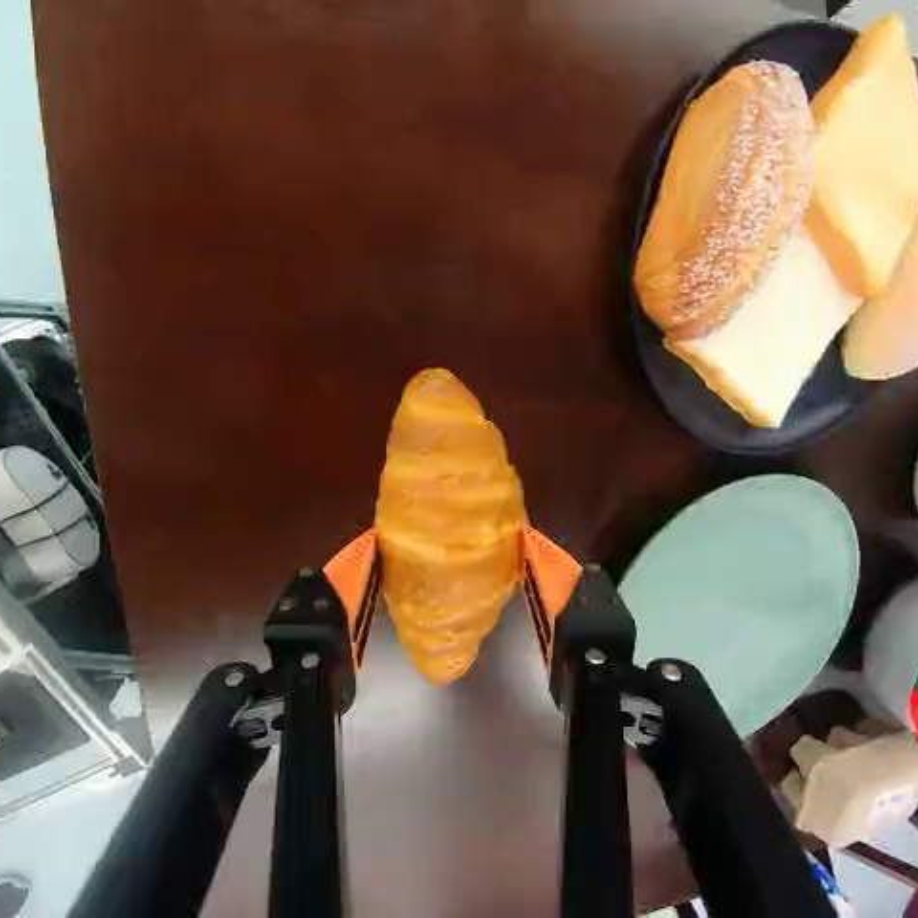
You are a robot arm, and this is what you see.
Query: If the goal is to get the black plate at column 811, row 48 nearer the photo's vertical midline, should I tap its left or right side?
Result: right
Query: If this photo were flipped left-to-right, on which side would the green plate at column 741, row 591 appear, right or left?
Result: left
